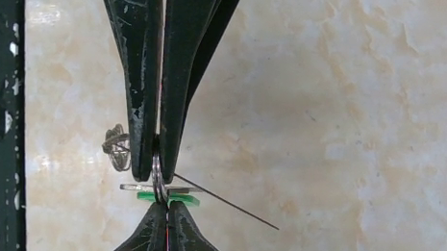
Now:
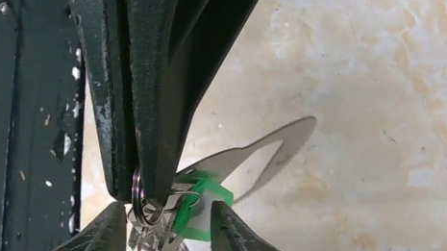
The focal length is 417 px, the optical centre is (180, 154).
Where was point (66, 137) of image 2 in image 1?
[7, 114]
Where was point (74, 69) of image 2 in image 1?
[12, 45]
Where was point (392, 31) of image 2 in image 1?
[315, 20]
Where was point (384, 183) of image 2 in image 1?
[305, 156]
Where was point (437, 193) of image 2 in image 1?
[348, 165]
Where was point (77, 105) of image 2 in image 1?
[17, 82]
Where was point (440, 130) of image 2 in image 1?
[351, 110]
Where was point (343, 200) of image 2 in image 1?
[271, 172]
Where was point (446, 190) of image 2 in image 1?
[354, 162]
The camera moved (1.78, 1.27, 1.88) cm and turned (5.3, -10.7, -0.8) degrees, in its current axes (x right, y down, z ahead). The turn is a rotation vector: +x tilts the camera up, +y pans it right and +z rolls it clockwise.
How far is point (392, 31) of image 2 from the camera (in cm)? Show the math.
In image 1: (315, 20)
Lens distortion: small
Without the rotation = (315, 20) rotated by (-5.3, 10.7, 0.8) degrees = (405, 55)
Disparity in y = 55 - 31 = 24 px
Pixels from centre = 55 - 154 = -99 px
Depth = (focal length * move down - pixels from centre * move ahead) / disparity = (417 * 1.27 - (-99) * 1.88) / 24 = (529.59 - (-186.12)) / 24 = 715.71 / 24 = 29.8 cm
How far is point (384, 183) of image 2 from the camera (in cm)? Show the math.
In image 1: (305, 156)
Lens distortion: small
Without the rotation = (305, 156) rotated by (-5.3, 10.7, 0.8) degrees = (397, 199)
Disparity in y = 199 - 183 = 16 px
Pixels from centre = 199 - 154 = 45 px
Depth = (focal length * move down - pixels from centre * move ahead) / disparity = (417 * 1.27 - 45 * 1.88) / 16 = (529.59 - 84.6) / 16 = 444.99 / 16 = 27.8 cm
